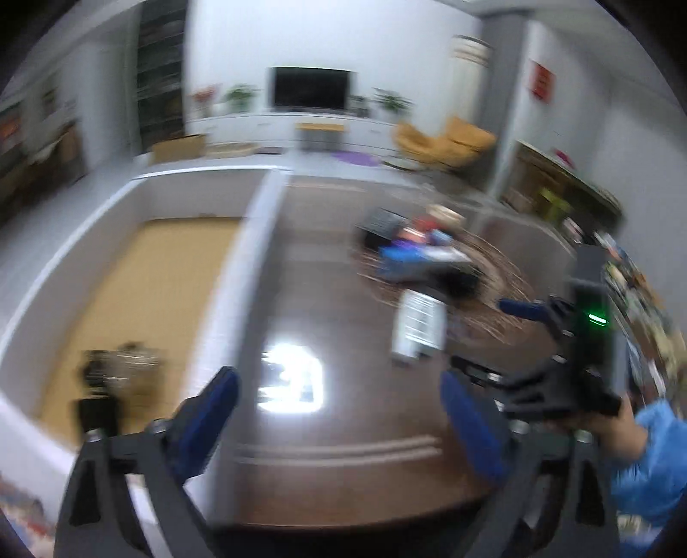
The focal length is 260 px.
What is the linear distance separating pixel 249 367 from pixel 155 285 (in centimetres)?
19.9

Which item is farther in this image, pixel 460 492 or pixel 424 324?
pixel 424 324

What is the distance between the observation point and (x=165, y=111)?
2.367m

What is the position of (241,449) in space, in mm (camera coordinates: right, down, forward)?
(-85, 134, 197)

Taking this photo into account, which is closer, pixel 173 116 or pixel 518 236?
pixel 518 236

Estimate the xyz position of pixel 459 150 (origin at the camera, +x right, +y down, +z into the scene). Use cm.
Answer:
(111.4, -134.0, 198.7)

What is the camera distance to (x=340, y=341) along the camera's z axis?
296 mm

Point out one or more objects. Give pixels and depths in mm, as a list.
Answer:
- woven mat (507,292): 404 mm
- lamp glare (292,382): 252 mm
- dark wooden table (344,472): 194 mm
- white box (419,329): 303 mm
- grey-white storage bin (172,266): 346 mm

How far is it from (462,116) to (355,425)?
147.73 inches

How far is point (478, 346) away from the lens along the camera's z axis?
311 mm

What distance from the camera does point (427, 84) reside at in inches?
97.30

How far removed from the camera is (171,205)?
16.48 inches

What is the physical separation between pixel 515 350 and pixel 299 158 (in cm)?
282.9

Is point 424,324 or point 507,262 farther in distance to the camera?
point 507,262

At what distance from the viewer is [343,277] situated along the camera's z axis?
373mm

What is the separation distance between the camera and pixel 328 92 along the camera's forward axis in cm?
256.9

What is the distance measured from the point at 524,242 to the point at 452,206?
0.730ft

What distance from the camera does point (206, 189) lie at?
0.409 metres
